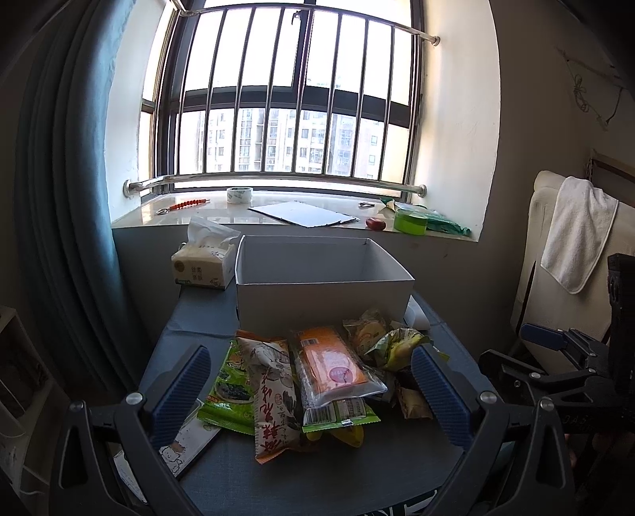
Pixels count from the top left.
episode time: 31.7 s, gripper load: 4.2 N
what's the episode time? 31.7 s
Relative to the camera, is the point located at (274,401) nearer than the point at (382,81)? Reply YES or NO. YES
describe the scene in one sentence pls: Two dark gripper jaws with blue pads are near a pile of snack packets in front of a pale open box on a covered table, with a barred window behind.
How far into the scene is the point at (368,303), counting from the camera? It's roughly 389 millimetres from the lens.
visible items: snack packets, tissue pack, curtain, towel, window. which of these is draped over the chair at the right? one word Towel
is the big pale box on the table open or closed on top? open on top
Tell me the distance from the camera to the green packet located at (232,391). Estimated at 276 millimetres.
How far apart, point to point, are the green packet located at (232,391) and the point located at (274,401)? Approximately 75 millimetres.
